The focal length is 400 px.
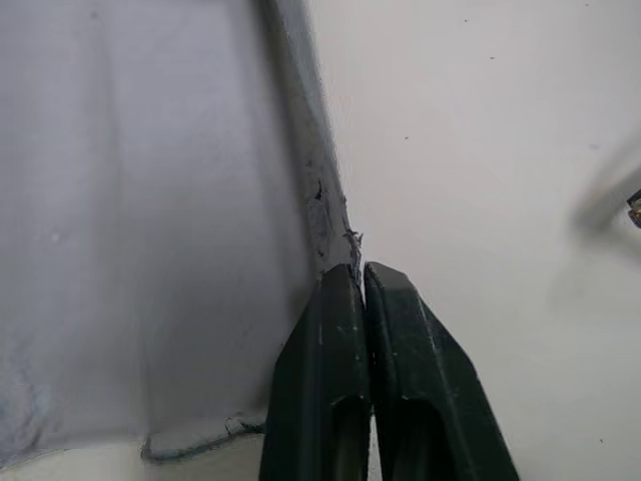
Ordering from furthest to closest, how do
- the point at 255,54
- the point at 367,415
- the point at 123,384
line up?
the point at 255,54 > the point at 123,384 > the point at 367,415

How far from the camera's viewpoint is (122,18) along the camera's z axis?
14.2 cm

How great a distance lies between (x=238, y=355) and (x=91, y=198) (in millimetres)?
68

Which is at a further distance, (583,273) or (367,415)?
(583,273)

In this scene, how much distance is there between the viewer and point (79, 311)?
0.344ft

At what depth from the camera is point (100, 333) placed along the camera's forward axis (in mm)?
103

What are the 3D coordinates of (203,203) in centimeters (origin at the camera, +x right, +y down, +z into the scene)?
(-3.5, -1.2, 11.9)

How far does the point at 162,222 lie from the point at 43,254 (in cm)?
3.4

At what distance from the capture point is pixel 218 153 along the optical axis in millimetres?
125

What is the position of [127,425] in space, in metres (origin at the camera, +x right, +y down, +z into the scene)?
(-0.047, 0.044, 0.096)

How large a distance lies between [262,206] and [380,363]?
0.214 ft

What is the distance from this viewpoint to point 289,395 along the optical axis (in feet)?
0.201

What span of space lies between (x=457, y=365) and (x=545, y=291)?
0.069 metres

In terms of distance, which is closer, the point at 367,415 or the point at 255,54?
the point at 367,415

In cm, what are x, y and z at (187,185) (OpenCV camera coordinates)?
(-4.0, -1.8, 12.1)

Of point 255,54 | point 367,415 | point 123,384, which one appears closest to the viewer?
point 367,415

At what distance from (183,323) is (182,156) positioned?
5.3 cm

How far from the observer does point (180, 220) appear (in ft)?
0.384

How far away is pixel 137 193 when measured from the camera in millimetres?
121

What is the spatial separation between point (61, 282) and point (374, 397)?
0.300 ft

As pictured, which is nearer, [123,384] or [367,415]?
[367,415]

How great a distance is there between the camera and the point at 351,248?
0.297 ft

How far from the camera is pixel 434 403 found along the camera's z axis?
0.058 meters
